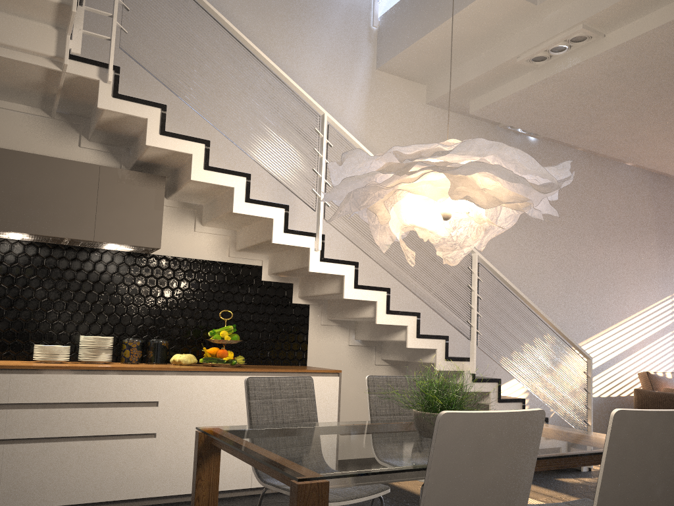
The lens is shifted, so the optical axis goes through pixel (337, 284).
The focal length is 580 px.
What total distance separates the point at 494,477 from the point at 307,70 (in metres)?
4.38

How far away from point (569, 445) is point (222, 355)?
2.58 m

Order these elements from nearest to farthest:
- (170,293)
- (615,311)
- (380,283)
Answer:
(170,293) → (380,283) → (615,311)

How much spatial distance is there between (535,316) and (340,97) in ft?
8.75

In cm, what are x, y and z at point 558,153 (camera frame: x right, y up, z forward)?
(262, 156, 689)

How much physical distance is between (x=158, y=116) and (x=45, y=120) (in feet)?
3.55

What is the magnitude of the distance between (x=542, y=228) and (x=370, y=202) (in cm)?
455

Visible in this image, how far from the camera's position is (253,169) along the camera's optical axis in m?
4.94

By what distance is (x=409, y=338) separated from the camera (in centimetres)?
453

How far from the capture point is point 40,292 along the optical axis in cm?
406

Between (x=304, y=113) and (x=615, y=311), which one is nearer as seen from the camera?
(x=304, y=113)

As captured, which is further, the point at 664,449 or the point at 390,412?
the point at 390,412

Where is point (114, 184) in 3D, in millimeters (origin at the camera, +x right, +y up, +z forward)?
(-1534, 696, 4025)

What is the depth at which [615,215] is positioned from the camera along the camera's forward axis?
7358 mm

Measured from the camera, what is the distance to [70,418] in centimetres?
356

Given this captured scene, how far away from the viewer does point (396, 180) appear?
2.46 m

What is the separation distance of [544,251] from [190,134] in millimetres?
4147

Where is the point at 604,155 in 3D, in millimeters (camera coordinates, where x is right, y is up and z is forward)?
(3319, 1610, 7230)

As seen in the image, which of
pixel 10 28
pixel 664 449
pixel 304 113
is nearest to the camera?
pixel 664 449

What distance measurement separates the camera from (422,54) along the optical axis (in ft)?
17.4

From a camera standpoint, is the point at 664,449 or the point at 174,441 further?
the point at 174,441

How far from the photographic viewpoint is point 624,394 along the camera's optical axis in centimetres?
721

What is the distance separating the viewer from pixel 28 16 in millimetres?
3239
